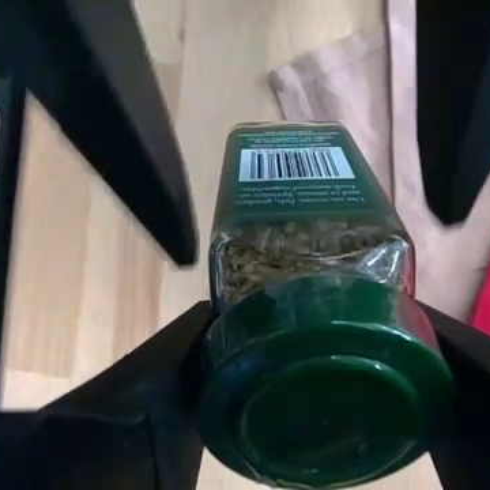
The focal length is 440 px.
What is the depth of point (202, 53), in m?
0.24
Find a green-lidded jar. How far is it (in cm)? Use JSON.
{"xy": [315, 272], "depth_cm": 7.8}
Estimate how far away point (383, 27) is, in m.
0.23
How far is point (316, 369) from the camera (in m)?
0.07
